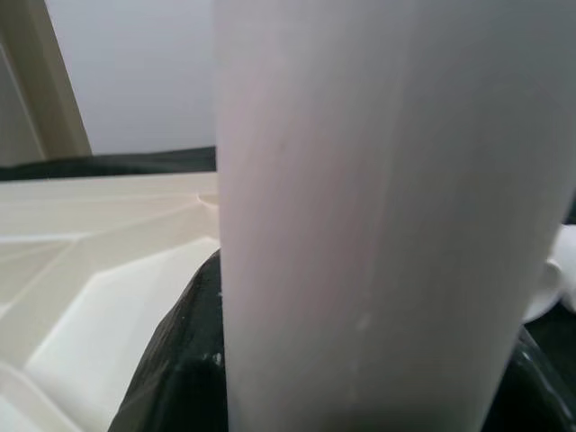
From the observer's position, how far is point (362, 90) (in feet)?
0.13

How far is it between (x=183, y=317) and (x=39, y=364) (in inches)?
6.57

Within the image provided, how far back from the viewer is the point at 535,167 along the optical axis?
1.79 inches

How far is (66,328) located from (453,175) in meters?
0.22

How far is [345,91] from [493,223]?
0.03 meters

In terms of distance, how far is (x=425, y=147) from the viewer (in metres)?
0.04

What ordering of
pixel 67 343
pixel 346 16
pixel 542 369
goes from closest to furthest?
pixel 346 16 → pixel 542 369 → pixel 67 343

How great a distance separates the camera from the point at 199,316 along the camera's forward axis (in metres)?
0.06

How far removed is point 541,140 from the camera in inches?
1.73

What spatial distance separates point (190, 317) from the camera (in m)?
0.06

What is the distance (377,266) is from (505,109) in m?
0.02

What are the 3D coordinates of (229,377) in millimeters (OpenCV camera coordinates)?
(-10, 28, 59)

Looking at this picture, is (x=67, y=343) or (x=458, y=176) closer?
(x=458, y=176)

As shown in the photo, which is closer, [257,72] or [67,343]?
[257,72]

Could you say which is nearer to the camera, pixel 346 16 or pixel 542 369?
pixel 346 16

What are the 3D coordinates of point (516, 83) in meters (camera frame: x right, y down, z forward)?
(0.026, -0.014, 0.040)

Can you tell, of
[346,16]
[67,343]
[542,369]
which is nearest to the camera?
[346,16]

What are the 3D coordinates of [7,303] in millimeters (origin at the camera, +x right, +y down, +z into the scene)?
(-178, 59, 226)

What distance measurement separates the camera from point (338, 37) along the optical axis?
1.56 inches

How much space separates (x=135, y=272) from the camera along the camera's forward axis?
238 millimetres

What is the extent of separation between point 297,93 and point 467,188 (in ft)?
0.08

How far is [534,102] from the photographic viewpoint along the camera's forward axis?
0.04 meters
